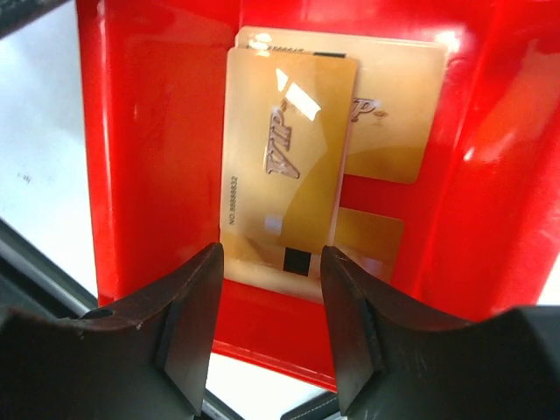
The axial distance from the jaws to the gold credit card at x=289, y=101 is 5 cm.
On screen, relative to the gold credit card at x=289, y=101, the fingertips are lower.
